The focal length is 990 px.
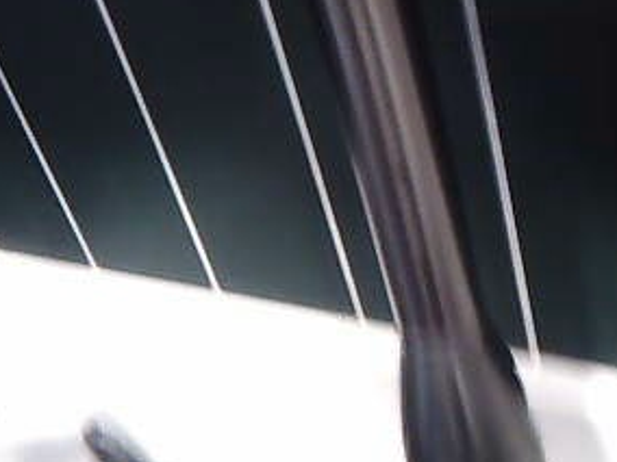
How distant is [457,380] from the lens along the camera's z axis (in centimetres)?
26.2

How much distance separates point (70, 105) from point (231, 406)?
15.6 centimetres

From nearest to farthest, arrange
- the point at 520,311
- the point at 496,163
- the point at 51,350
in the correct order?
the point at 496,163, the point at 520,311, the point at 51,350

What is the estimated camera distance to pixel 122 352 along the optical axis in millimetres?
510

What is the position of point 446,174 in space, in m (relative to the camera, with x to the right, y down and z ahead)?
(0.033, -0.014, 0.234)

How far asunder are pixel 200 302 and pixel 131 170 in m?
0.070

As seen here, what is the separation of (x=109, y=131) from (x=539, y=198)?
200 mm

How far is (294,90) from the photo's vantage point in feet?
1.172

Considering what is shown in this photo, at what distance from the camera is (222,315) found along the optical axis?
17.93 inches

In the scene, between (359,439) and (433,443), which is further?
(359,439)

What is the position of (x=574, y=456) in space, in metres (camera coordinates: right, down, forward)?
(0.101, 0.086, 0.367)

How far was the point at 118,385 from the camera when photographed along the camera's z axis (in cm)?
52.0

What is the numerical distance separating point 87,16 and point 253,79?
78 millimetres

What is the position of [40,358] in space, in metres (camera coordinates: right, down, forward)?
(-0.144, 0.070, 0.558)

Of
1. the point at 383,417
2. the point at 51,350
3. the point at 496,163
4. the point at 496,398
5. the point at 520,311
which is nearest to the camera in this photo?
the point at 496,398

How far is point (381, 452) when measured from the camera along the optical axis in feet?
1.387

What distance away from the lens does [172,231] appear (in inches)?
17.87

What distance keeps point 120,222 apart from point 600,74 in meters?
0.262

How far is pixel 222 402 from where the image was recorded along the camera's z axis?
1.568 feet

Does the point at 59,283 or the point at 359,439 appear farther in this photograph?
the point at 59,283

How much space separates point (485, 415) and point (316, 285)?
160 millimetres

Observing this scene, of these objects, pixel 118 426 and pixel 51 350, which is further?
pixel 51 350

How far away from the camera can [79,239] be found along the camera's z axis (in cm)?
50.3
